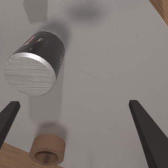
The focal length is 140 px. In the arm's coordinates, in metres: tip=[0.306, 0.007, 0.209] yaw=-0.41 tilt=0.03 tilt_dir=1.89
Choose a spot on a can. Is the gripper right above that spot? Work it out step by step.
Can: at (35, 64)
Going straight down, the gripper lands at: (81, 37)
Offset right in the image ≈ -0.058 m
Offset up in the image ≈ -0.002 m
Image right, in the arm's axes = (cos(yaw), sin(yaw)) = (cos(-0.41), sin(-0.41)) = (0.917, -0.399)
Image up, in the arm's axes = (-sin(yaw), cos(yaw)) = (0.399, 0.917)
Move = offset right × image right + offset up × image up = -0.058 × (0.917, -0.399) + (-0.002) × (0.399, 0.917) = (-0.054, 0.021) m
Target = tip + move = (0.306, 0.007) + (-0.054, 0.021) = (0.252, 0.028) m
Length of the move = √((-0.054)² + 0.021²) = 0.058 m
Lined up (within 0.02 m)? 0.058 ≥ 0.02, so no
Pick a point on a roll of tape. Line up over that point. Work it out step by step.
Roll of tape: at (49, 145)
Going straight down, the gripper lands at: (81, 37)
Offset right in the image ≈ -0.101 m
Offset up in the image ≈ -0.313 m
Image right, in the arm's axes = (cos(yaw), sin(yaw)) = (cos(-0.41), sin(-0.41)) = (0.917, -0.399)
Image up, in the arm's axes = (-sin(yaw), cos(yaw)) = (0.399, 0.917)
Move = offset right × image right + offset up × image up = -0.101 × (0.917, -0.399) + (-0.313) × (0.399, 0.917) = (-0.218, -0.247) m
Target = tip + move = (0.306, 0.007) + (-0.218, -0.247) = (0.088, -0.240) m
Length of the move = √((-0.218)² + (-0.247)²) = 0.329 m
Already lined up (within 0.02 m)? 0.329 ≥ 0.02, so no
